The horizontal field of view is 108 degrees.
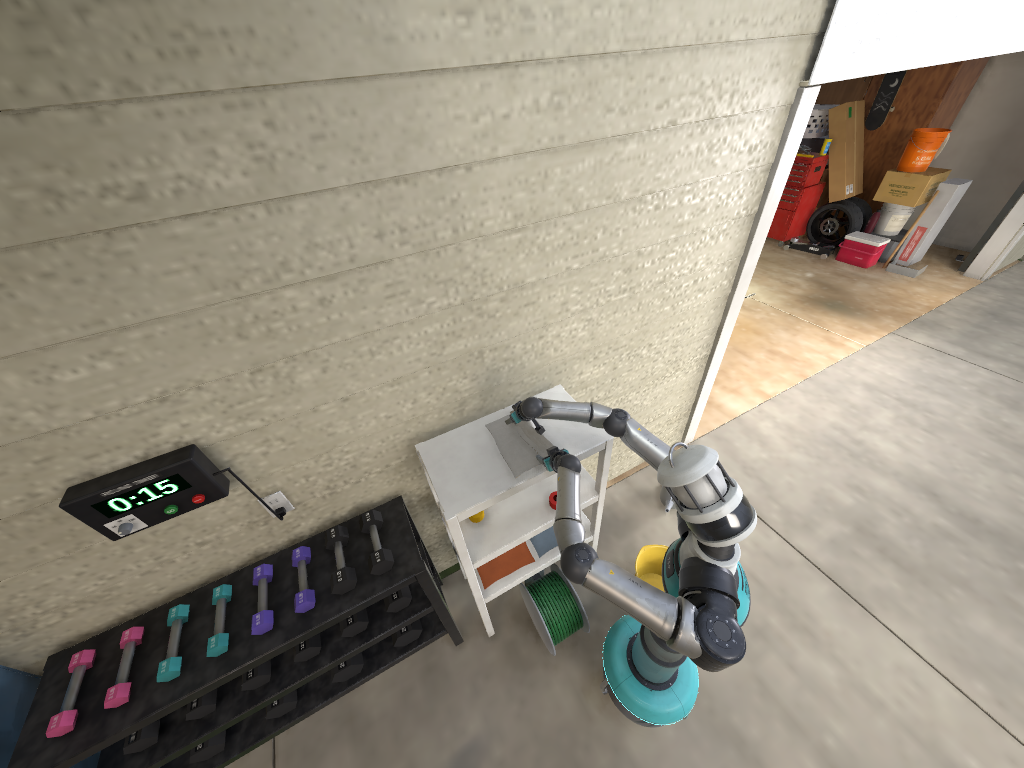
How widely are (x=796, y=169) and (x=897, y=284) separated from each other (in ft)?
6.060

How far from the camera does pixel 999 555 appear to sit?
6.599 feet

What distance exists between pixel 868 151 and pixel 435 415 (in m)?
6.640

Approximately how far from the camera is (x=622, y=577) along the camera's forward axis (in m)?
0.806

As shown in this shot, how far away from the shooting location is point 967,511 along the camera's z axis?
2.206 m

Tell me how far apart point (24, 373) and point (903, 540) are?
367.3 centimetres

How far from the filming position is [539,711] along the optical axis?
65.74 inches

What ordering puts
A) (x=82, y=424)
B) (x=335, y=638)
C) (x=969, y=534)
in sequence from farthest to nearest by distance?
(x=969, y=534)
(x=335, y=638)
(x=82, y=424)

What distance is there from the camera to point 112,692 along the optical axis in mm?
1094

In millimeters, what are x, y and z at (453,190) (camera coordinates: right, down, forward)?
(-164, -543, 1040)

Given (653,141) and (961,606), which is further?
(961,606)

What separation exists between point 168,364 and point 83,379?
162mm

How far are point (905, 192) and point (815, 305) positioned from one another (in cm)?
182.5

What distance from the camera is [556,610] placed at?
169.9 centimetres

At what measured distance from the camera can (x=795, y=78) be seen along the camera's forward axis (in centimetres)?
138.2

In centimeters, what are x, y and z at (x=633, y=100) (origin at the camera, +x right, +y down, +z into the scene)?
(37.3, -87.1, 113.8)

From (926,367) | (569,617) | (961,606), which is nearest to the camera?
(569,617)

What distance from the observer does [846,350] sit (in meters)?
3.416

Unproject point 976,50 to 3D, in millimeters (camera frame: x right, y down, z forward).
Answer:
(2172, -1560, 1733)

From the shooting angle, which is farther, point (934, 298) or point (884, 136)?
point (884, 136)

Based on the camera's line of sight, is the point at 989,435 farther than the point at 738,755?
Yes

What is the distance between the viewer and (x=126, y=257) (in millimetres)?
804

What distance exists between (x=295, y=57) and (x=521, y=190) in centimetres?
60.6
